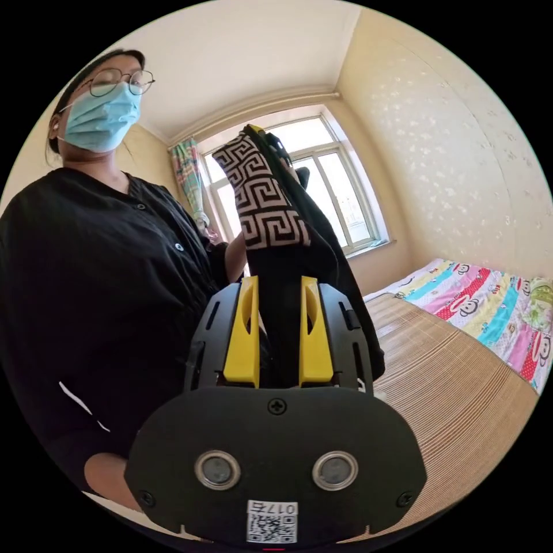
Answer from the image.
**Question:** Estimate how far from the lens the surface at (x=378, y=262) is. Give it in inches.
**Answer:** That's 64 in.

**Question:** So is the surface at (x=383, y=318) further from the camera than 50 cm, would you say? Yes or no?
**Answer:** yes

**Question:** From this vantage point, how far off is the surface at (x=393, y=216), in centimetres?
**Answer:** The depth is 153 cm.

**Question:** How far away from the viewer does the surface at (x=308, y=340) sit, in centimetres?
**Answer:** Roughly 7 cm.

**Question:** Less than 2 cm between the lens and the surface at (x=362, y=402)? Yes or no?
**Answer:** no

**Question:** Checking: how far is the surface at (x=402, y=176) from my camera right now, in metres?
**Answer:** Depth: 1.20 m.

